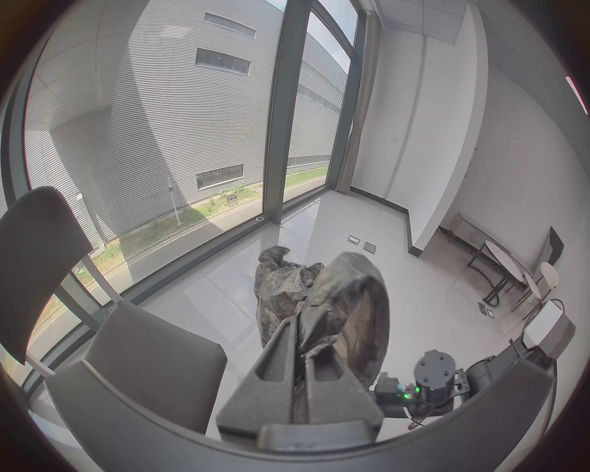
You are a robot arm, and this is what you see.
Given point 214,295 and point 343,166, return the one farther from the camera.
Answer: point 343,166
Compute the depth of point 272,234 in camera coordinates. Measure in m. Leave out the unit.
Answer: 1.36
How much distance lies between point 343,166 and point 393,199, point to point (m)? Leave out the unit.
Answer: 1.03
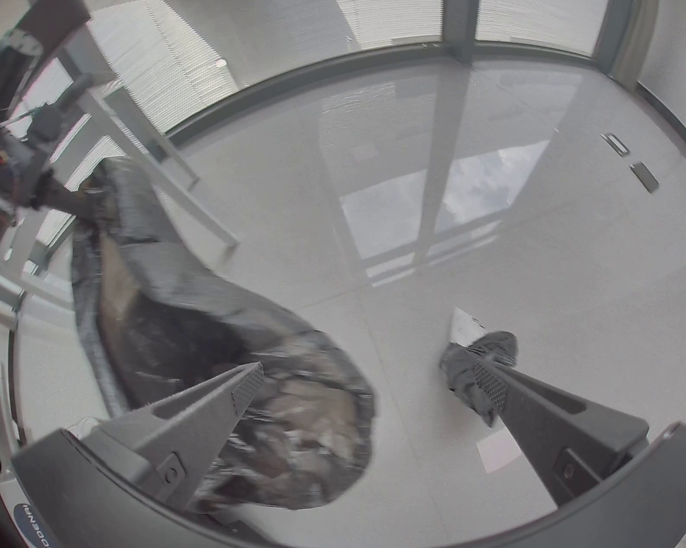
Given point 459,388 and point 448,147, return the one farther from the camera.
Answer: point 448,147
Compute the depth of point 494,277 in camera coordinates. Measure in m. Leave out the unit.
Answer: 0.36
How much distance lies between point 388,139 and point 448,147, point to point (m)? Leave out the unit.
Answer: 0.16
